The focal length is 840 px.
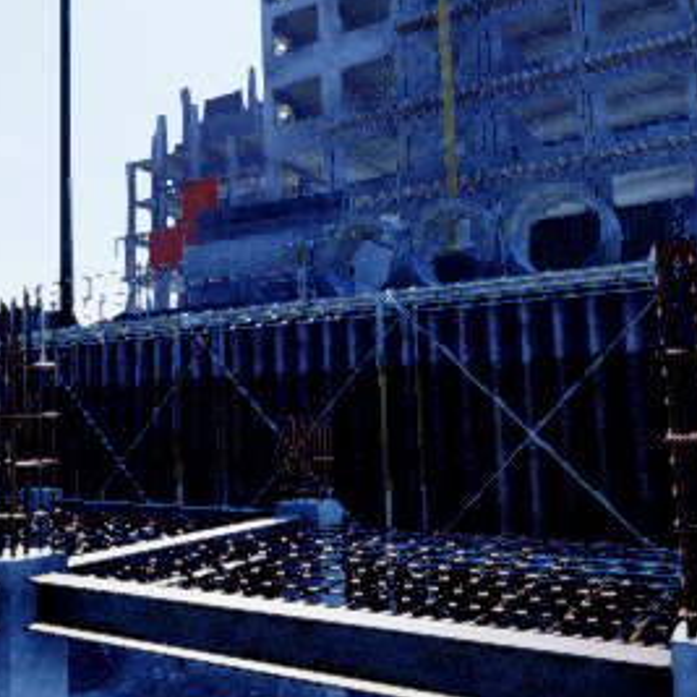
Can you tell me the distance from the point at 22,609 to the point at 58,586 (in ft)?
1.44

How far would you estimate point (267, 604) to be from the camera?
5.46m

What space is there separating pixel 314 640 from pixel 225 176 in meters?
71.5

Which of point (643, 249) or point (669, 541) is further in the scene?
point (643, 249)

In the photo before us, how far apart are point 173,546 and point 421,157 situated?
34.8 m

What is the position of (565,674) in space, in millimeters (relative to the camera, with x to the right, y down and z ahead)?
(1053, 1667, 4638)

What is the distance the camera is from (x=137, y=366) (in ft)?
57.6

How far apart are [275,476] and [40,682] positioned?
31.7 feet

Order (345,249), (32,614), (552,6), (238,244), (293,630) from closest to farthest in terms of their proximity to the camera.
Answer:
1. (293,630)
2. (32,614)
3. (345,249)
4. (238,244)
5. (552,6)

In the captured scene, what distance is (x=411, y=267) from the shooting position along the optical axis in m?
15.7

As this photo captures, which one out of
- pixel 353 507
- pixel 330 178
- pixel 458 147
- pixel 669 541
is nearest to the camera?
pixel 669 541

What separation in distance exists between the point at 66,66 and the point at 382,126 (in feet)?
77.5

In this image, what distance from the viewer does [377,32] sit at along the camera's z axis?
42.3m

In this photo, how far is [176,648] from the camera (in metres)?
5.66

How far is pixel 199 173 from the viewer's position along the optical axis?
7661cm

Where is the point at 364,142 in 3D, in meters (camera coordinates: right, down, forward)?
(0.50, -10.78, 44.15)

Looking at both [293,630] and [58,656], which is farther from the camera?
[58,656]

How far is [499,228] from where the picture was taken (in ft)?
48.1

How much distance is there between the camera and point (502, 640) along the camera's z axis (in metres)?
4.70

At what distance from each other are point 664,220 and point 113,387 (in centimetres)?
2135

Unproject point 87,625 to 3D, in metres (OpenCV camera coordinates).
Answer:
(-1.96, 2.06, 6.03)

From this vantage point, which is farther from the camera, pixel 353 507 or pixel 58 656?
pixel 353 507

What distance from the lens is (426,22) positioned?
132 feet
